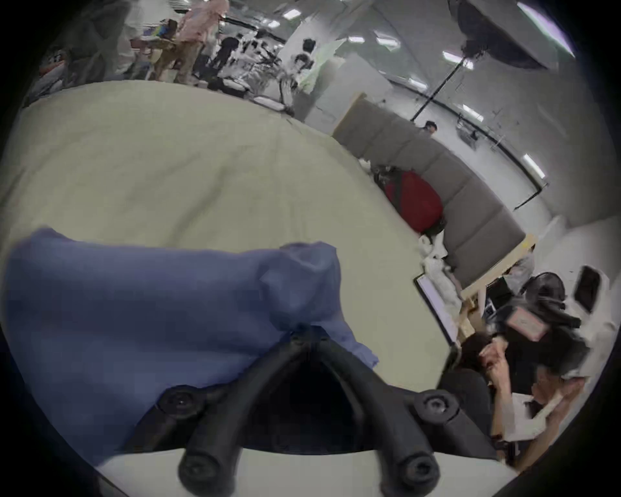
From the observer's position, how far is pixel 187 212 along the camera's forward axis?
0.15 m

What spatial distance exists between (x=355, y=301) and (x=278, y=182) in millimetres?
205

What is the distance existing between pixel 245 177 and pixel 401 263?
31.8 centimetres

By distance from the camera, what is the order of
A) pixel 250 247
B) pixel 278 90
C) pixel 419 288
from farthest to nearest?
pixel 278 90
pixel 419 288
pixel 250 247

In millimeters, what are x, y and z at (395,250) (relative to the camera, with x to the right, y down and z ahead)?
(179, 4, 362)

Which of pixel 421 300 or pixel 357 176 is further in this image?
pixel 357 176

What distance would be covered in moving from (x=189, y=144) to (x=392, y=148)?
84.7 centimetres

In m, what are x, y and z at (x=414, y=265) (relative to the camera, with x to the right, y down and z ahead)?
(0.235, 0.037, 0.377)

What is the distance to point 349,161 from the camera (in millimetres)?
726

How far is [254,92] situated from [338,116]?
1783 millimetres

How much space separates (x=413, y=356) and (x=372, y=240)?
205mm

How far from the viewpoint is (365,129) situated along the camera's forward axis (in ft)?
2.75

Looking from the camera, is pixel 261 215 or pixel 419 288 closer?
pixel 261 215

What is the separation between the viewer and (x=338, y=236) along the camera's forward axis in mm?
266

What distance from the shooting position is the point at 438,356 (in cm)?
21.3

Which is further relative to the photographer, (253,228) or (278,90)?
(278,90)

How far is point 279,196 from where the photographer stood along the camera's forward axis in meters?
0.25

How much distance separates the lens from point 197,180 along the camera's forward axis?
0.582 feet

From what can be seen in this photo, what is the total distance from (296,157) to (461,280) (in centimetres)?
73.3

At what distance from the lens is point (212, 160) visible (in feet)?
0.71

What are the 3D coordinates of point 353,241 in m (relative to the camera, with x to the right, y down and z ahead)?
(0.066, -0.012, 0.283)

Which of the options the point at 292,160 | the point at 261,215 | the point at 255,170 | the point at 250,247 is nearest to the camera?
the point at 250,247

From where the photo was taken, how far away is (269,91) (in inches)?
97.41
